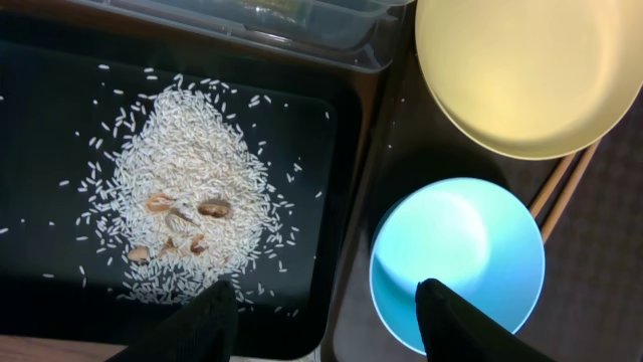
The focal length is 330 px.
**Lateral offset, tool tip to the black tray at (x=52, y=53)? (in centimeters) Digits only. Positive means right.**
-18.5

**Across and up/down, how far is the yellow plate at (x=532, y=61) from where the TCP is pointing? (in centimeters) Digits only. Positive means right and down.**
[16.5, -4.5]

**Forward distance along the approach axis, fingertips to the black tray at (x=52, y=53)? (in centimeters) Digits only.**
16.5

